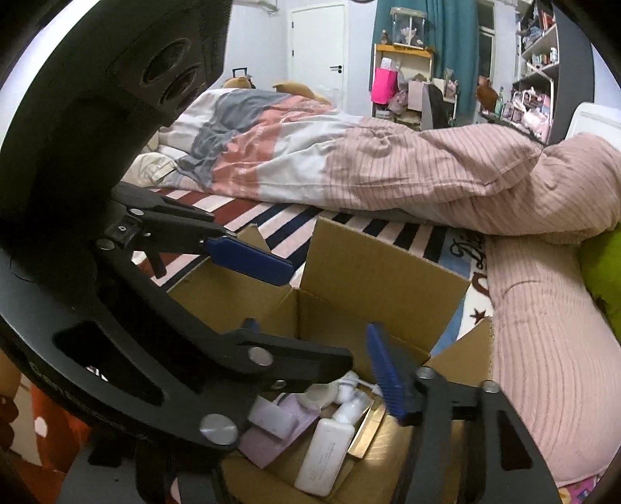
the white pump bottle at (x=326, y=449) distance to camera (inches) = 6
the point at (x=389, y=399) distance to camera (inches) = 3
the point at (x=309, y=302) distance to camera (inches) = 9
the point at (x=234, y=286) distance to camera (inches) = 7
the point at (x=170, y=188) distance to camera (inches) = 24
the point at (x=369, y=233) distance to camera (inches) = 18
